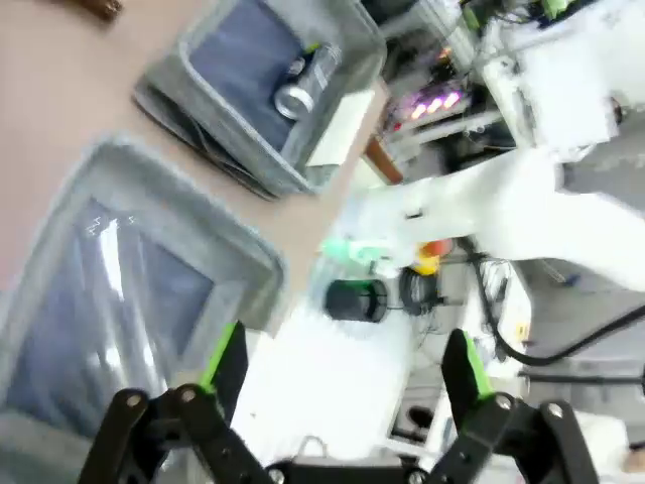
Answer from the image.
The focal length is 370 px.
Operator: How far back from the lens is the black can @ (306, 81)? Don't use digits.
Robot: Forty-three centimetres
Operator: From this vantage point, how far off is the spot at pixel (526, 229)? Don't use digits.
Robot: Forty-seven centimetres
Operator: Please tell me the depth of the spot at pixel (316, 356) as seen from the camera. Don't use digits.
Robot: Sixty-seven centimetres
